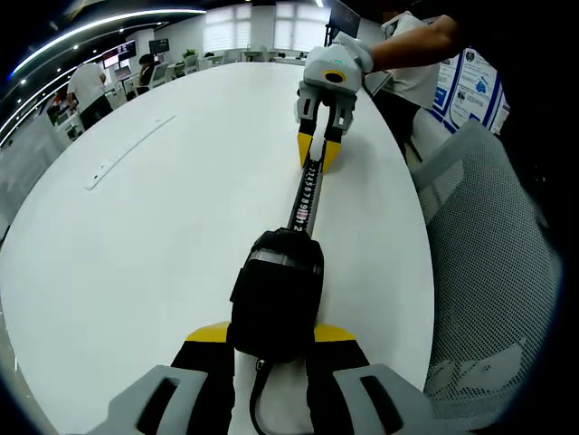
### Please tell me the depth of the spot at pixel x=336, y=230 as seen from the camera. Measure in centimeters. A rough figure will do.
about 21 centimeters

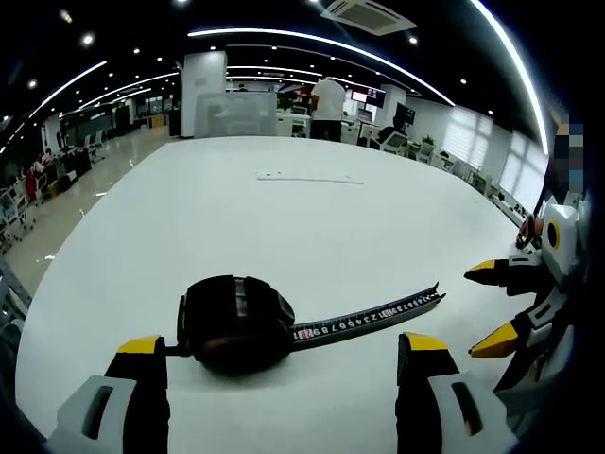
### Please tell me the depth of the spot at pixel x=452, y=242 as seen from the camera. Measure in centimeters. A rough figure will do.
about 33 centimeters

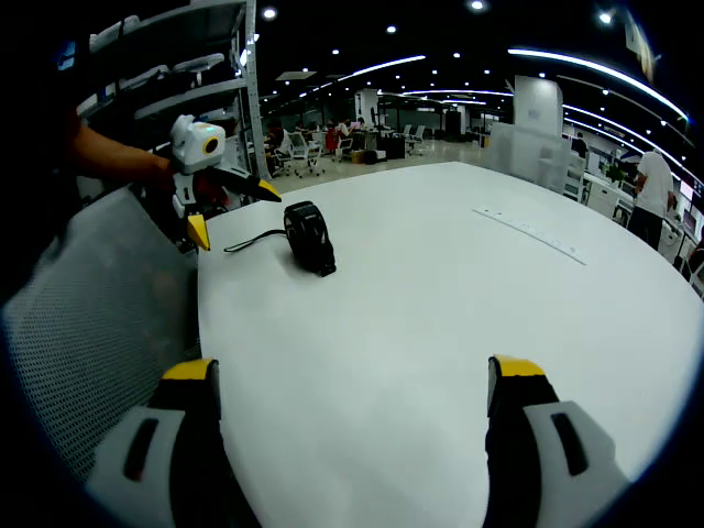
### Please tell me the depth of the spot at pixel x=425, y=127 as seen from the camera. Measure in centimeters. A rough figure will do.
about 478 centimeters

